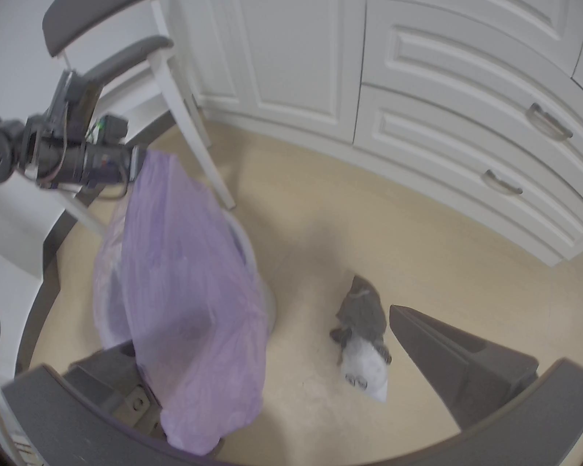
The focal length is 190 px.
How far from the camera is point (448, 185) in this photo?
395 mm

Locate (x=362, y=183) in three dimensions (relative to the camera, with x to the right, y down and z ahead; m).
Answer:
(0.208, -0.142, 0.520)

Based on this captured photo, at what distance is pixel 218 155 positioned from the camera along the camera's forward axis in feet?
2.188

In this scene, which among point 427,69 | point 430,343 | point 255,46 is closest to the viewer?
point 430,343

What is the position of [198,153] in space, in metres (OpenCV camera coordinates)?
(-0.200, -0.165, 0.356)

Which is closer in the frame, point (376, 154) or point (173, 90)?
point (173, 90)

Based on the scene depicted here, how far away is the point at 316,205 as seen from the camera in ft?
1.656

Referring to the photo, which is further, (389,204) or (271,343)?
(389,204)

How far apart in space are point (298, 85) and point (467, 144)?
17.48 inches

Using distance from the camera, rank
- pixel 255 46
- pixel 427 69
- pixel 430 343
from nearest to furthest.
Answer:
1. pixel 430 343
2. pixel 427 69
3. pixel 255 46

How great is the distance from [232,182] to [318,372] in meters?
0.562

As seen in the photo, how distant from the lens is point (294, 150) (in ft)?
2.049

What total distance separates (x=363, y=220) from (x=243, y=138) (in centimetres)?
57.3

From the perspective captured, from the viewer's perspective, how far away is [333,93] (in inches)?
15.25

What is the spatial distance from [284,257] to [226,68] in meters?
0.647

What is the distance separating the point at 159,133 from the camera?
83.4 centimetres

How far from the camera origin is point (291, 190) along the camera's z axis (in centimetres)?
53.9

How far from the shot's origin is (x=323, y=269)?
16.52 inches

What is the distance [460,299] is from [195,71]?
1159mm

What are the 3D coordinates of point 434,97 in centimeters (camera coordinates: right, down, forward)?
(28.2, -26.1, 25.5)

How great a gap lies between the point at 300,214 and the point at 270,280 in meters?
0.188

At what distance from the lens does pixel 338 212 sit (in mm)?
487

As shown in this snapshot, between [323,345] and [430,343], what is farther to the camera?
[323,345]
